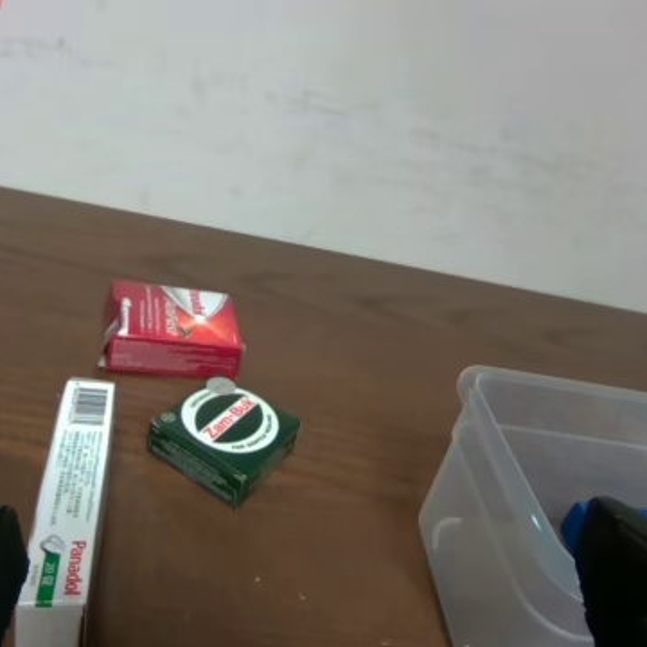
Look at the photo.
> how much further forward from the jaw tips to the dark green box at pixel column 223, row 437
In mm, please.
Still 189 millimeters.
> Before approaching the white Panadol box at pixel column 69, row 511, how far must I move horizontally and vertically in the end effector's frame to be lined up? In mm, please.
Aligning the claw with the white Panadol box at pixel column 69, row 511 in the gripper frame takes 84 millimeters to the left and 92 millimeters down.
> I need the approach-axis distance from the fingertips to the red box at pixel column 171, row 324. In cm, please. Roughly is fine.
28 centimeters or so.
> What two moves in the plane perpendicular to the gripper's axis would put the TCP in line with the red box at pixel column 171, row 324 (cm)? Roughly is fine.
The alignment correction needed for the red box at pixel column 171, row 324 in the tool frame is 8 centimeters to the left and 10 centimeters down.
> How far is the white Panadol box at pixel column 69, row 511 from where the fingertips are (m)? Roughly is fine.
The fingertips are 0.16 meters from the white Panadol box at pixel column 69, row 511.
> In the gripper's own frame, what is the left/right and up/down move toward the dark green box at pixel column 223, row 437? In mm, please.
The alignment correction needed for the dark green box at pixel column 223, row 437 in the gripper's frame is 34 millimeters to the left and 123 millimeters down.
